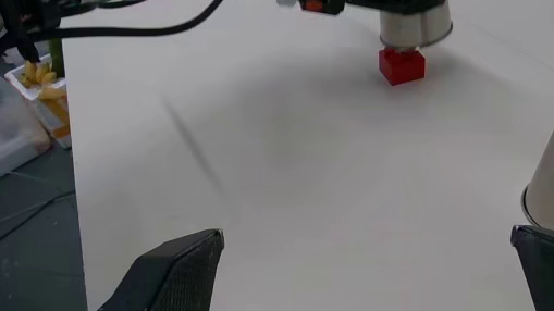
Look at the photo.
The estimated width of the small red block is 0.028 m.
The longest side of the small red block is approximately 0.039 m.
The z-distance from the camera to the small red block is 0.360 m.
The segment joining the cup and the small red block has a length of 0.031 m.
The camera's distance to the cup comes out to 0.344 m.
